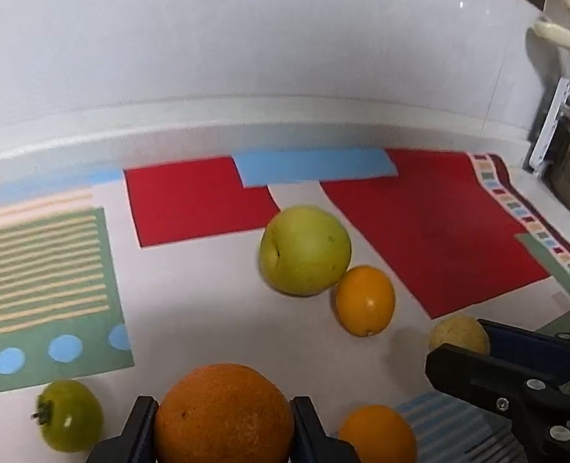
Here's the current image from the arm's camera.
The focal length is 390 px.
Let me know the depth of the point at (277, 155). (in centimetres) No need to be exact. 33cm
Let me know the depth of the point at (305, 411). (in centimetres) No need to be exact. 10cm
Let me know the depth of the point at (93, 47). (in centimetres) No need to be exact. 24cm
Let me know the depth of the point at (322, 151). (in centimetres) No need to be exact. 36cm
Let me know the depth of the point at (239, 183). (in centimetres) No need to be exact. 30cm
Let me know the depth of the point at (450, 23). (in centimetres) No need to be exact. 36cm
